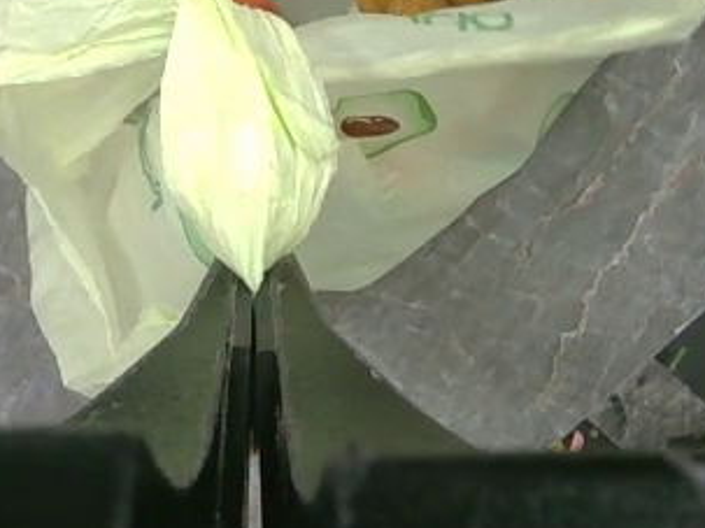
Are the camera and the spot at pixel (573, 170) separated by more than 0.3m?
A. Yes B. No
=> A
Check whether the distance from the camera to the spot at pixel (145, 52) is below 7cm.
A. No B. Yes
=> A
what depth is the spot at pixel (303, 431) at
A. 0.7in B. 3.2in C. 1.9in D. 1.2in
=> B
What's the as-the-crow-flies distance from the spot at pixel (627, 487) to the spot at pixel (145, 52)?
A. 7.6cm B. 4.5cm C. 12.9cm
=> C
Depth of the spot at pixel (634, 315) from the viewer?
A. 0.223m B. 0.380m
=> B
